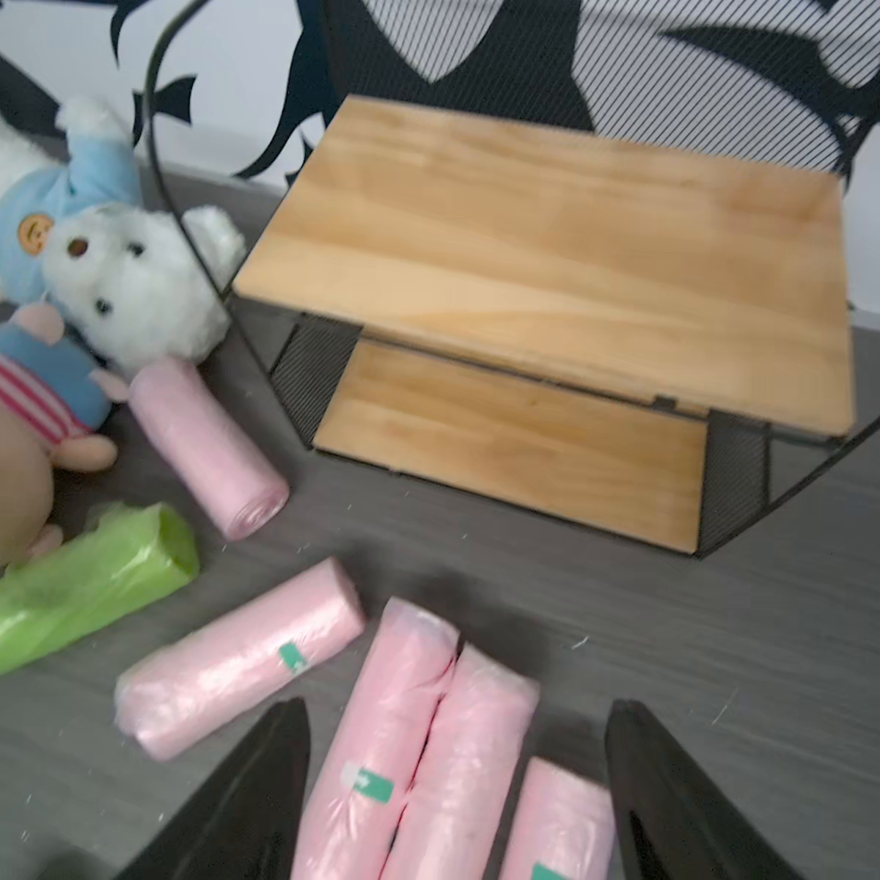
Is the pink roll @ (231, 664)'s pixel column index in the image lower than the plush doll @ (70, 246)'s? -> No.
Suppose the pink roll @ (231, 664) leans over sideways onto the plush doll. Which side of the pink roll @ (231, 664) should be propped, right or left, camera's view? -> Left.
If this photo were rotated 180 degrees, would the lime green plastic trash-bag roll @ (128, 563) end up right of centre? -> Yes.
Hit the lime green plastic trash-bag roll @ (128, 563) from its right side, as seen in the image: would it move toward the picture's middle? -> No.
